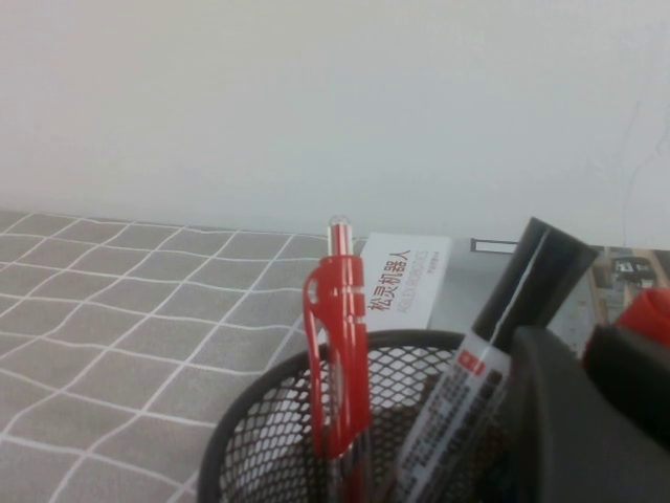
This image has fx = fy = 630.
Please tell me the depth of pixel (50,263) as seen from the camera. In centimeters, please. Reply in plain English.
Around 46.6 cm.
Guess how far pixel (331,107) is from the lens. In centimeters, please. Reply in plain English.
It's 43.5 cm away.
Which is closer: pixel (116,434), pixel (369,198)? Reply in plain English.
I'd say pixel (116,434).
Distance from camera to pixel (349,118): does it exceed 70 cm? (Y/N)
N
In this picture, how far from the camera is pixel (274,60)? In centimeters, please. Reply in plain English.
I'd say 43.2 cm.
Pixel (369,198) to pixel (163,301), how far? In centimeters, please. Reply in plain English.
My estimate is 16.2 cm.
